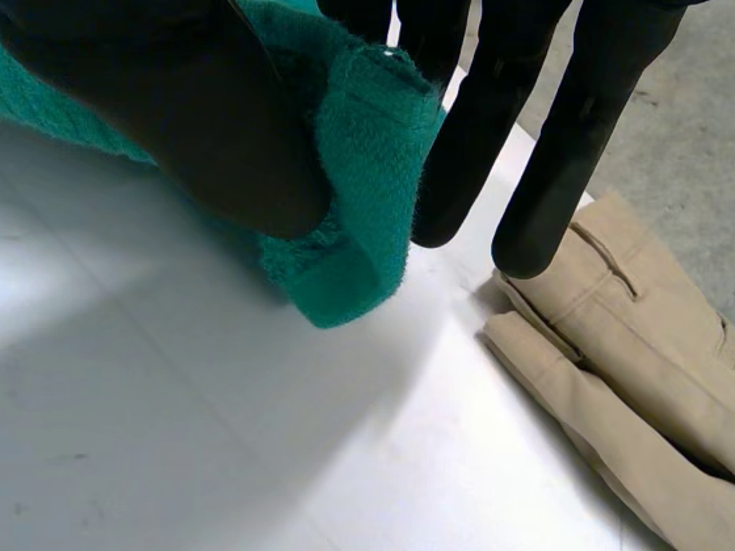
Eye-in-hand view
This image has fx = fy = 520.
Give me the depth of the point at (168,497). 125 millimetres, roughly.
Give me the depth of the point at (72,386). 125 millimetres, roughly.
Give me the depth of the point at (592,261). 234 millimetres, roughly.
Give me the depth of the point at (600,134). 132 millimetres, roughly.
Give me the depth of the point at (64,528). 112 millimetres, roughly.
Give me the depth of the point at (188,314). 152 millimetres, roughly.
